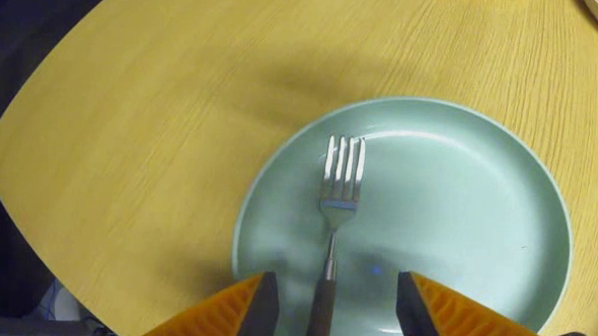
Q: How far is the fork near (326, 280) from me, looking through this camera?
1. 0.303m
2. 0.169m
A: 2. 0.169m
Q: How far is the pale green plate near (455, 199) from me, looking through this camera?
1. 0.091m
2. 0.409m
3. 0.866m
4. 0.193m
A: 4. 0.193m
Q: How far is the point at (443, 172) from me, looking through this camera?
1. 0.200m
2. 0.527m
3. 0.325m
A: 1. 0.200m
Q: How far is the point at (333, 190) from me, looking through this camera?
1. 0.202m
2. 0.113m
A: 1. 0.202m
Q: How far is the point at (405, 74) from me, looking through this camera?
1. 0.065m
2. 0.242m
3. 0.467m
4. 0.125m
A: 2. 0.242m
